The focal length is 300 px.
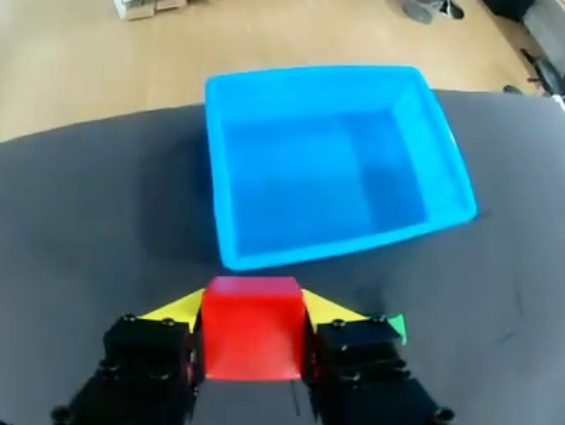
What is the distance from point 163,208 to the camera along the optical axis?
28.2cm

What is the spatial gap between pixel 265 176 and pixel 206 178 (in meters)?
0.06

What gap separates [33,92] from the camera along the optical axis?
106.9cm

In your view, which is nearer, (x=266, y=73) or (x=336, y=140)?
(x=266, y=73)

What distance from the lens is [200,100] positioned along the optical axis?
1.14m

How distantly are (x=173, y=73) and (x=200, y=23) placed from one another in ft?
1.20

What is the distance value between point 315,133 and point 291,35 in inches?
49.56

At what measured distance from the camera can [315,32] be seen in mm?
1323

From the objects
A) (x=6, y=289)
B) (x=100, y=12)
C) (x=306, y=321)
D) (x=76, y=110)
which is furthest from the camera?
(x=100, y=12)

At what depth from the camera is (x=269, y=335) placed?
8.9cm

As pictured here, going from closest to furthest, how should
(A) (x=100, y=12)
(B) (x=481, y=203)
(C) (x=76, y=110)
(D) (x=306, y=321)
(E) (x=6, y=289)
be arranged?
(D) (x=306, y=321) → (E) (x=6, y=289) → (B) (x=481, y=203) → (C) (x=76, y=110) → (A) (x=100, y=12)

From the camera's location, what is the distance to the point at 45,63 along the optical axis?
112.1cm

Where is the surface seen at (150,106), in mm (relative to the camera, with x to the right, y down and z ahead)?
(-545, -435, 1111)

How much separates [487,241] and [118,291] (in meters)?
0.41

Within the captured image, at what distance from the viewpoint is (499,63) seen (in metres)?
1.51

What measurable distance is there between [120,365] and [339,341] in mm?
59

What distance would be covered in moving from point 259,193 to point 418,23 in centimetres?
184.9

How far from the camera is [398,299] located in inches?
10.99

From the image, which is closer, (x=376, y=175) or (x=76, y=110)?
(x=376, y=175)

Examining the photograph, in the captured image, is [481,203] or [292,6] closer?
[481,203]

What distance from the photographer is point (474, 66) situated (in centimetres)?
143.6

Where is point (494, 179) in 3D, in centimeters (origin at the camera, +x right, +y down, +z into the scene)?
(28.9, -3.5, 33.4)

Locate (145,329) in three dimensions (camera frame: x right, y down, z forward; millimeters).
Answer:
(-39, 36, 78)
